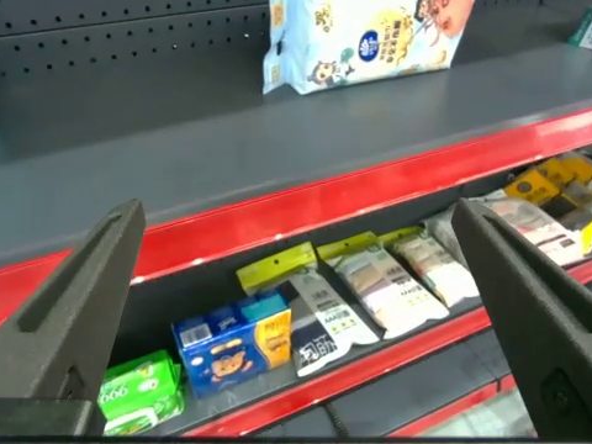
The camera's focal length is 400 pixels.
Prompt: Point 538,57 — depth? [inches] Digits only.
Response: 21.9

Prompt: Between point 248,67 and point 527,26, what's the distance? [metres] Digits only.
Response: 0.455

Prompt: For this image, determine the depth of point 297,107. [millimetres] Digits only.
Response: 434

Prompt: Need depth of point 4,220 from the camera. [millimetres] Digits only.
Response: 293

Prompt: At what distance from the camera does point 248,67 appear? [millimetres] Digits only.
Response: 508

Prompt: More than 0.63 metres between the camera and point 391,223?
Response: Yes.

